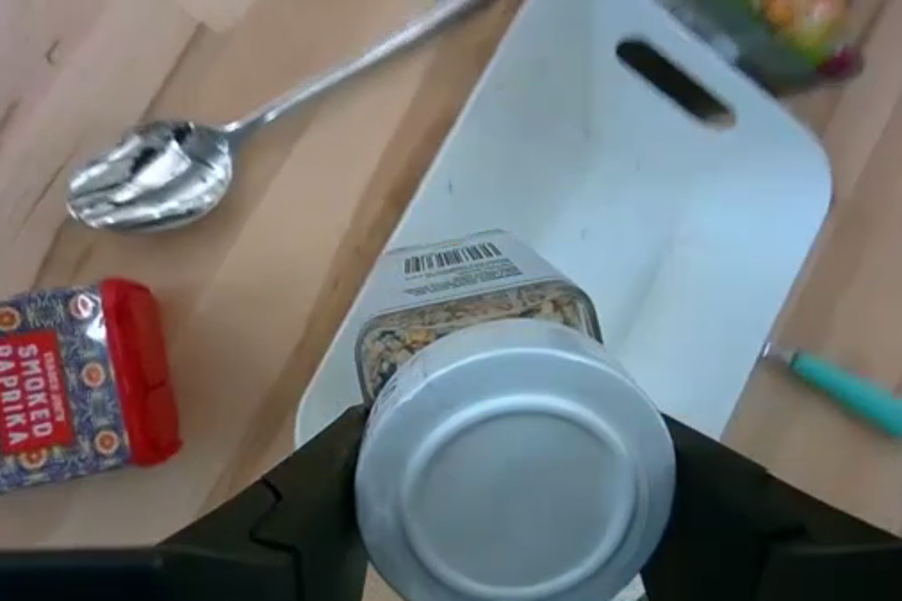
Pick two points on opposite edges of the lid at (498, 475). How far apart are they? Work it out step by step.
Physical size ≈ 4.4 cm
Edge pixels: (357, 475), (672, 475)
Apparent size = 672 − 357 = 315 px
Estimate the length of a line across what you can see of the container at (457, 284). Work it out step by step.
Physical size ≈ 3.8 cm
Edge pixels: (360, 330), (564, 277)
Apparent size = √((564 − 360)² + (330 − 277)²) = 211 px
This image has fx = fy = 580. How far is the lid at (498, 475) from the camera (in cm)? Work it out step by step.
Depth = focal length × physical size ÷ apparent size = 580 × 4.4 ÷ 315 = 8.1 cm
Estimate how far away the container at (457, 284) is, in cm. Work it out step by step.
Depth = focal length × physical size ÷ apparent size = 580 × 3.8 ÷ 211 = 10.4 cm
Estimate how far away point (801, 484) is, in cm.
31.8
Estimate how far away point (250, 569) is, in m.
0.05
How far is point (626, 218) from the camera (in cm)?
28.3
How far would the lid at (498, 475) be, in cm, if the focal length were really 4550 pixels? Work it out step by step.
Depth = focal length × physical size ÷ apparent size = 4550 × 4.4 ÷ 315 = 63.6 cm
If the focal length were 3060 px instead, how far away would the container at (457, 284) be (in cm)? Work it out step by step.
Depth = focal length × physical size ÷ apparent size = 3060 × 3.8 ÷ 211 = 55.1 cm
